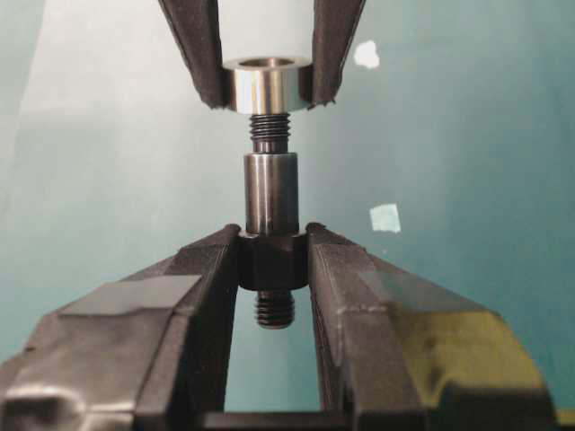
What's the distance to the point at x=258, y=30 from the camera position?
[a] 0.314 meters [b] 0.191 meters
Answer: [a] 0.314 meters
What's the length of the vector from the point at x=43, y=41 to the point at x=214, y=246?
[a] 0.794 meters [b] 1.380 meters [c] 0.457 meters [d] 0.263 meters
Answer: [d] 0.263 meters
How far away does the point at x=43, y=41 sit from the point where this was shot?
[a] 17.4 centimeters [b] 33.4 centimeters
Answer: [b] 33.4 centimeters
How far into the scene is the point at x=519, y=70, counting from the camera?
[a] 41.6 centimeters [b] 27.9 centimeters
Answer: [b] 27.9 centimeters
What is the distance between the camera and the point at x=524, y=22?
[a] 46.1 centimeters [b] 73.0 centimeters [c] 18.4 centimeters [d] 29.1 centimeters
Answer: [d] 29.1 centimeters
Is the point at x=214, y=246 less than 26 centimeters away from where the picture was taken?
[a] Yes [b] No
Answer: [a] Yes
